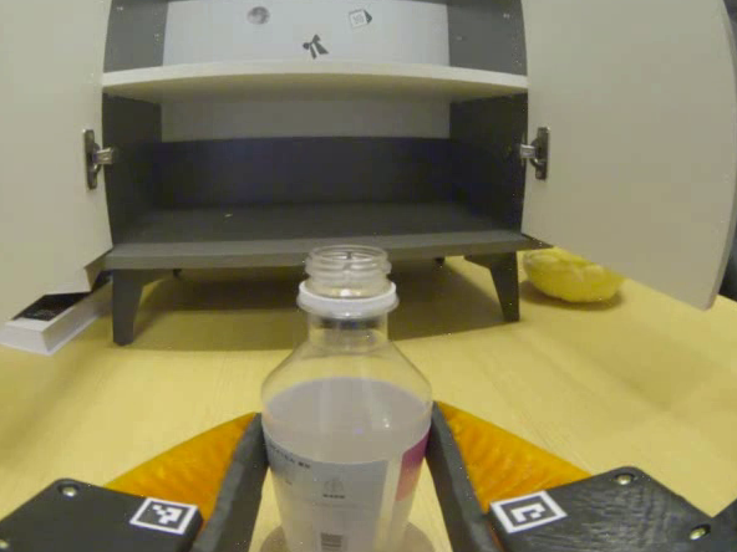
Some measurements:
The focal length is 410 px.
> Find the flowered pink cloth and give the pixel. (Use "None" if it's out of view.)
None
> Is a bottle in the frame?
Yes
